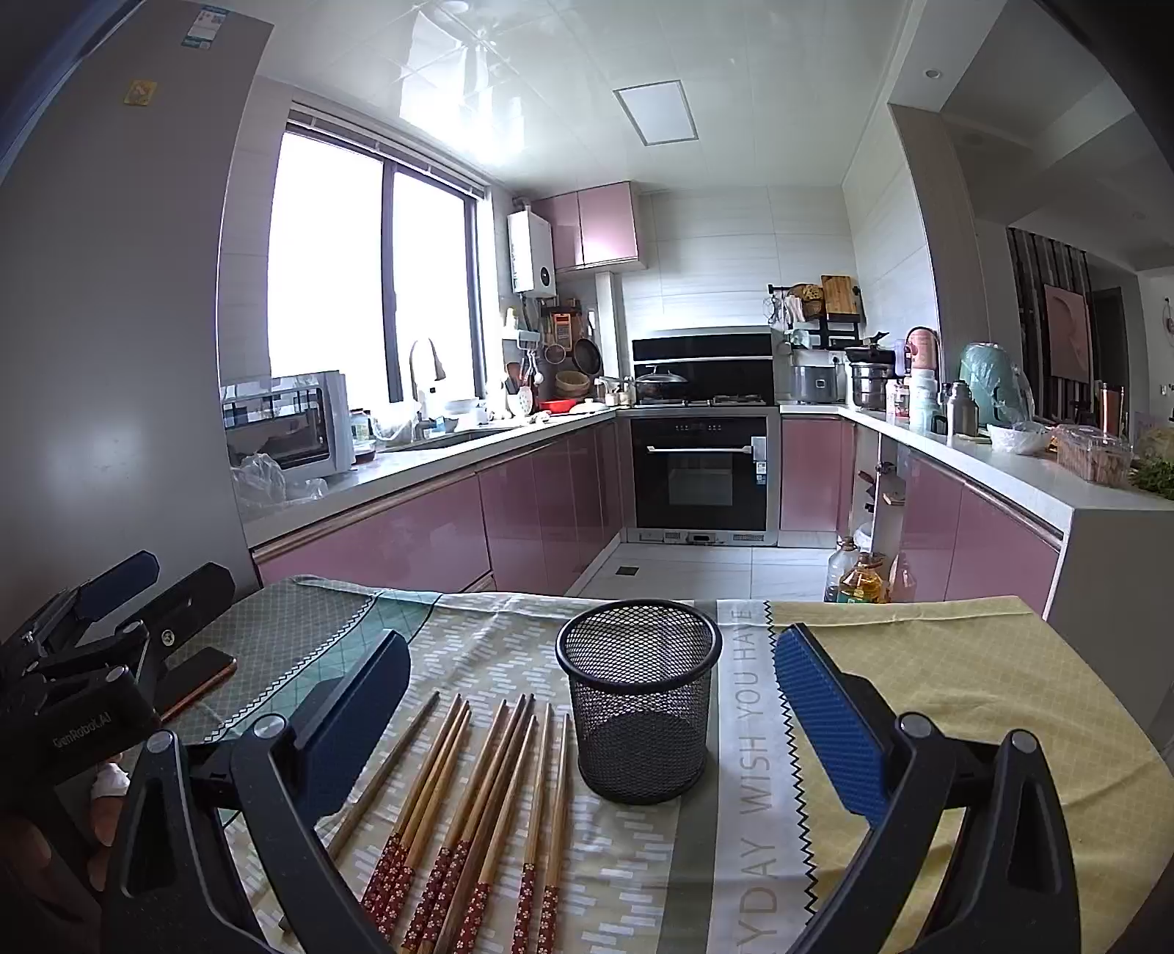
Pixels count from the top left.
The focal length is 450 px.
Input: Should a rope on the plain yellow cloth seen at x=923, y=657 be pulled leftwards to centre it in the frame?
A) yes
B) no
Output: A
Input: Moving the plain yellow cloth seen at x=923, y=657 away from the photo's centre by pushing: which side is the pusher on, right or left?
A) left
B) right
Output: A
